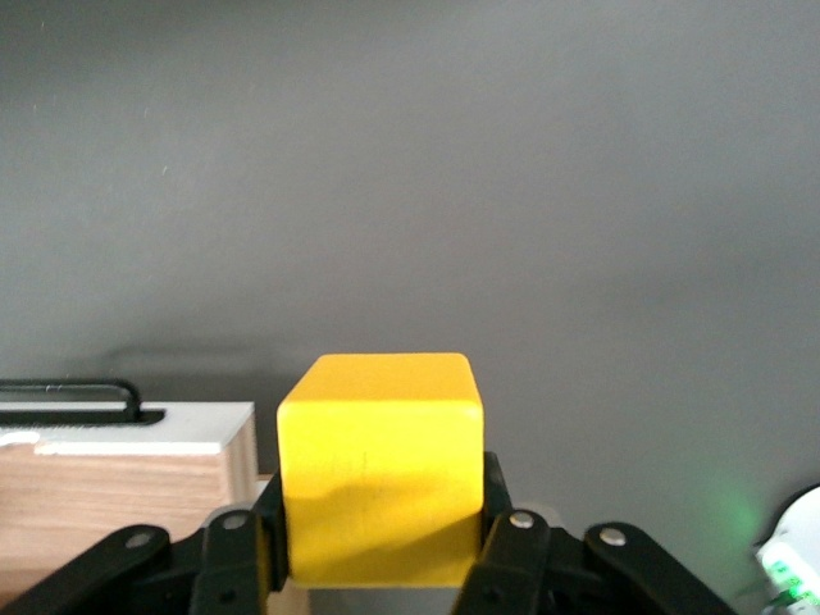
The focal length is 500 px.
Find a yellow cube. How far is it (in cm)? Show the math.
Location: (382, 429)
Edges: (281, 470), (482, 470)
Size in pixels = 482 - 281 = 201 px
True size ≈ 5.0 cm
Depth = focal length · true size / size in pixels = 500 · 5.0 / 201 = 12.4 cm
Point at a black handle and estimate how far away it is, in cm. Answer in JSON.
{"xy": [132, 415], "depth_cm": 39.5}
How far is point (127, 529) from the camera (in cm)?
11.1
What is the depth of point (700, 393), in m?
0.57
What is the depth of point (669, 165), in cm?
50.6
